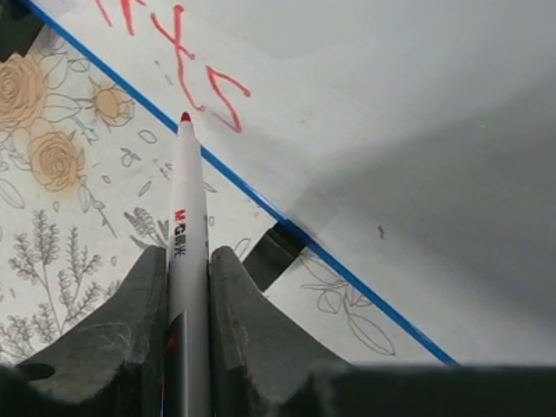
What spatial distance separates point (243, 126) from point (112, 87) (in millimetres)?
93

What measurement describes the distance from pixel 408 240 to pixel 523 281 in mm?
31

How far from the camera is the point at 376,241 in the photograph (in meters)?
0.177

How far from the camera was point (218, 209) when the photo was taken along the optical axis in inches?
9.48

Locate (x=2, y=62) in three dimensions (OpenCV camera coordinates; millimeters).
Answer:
(-116, -61, 237)

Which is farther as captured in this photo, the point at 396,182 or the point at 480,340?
the point at 480,340

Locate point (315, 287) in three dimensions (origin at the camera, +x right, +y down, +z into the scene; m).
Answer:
(0.013, 0.030, 0.235)

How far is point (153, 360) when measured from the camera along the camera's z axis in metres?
0.094

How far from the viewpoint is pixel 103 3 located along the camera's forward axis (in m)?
0.185

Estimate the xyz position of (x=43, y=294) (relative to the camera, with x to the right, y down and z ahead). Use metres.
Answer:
(-0.110, 0.041, 0.271)

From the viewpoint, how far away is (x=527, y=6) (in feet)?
0.301

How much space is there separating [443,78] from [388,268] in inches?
3.17

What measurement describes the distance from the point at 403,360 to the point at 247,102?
117 mm

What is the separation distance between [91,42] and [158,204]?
7.1 cm

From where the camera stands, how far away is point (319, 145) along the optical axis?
161mm

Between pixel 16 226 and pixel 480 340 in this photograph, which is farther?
pixel 16 226

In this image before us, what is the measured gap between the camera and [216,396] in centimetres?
9.7

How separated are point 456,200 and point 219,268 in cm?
5.4

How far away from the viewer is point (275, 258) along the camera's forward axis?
0.206 meters

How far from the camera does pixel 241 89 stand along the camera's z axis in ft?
0.552

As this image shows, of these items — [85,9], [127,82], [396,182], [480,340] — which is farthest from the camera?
[127,82]

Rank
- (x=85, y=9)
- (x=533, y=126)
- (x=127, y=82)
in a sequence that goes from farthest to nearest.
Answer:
(x=127, y=82) → (x=85, y=9) → (x=533, y=126)

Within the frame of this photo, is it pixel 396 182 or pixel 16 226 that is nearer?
pixel 396 182
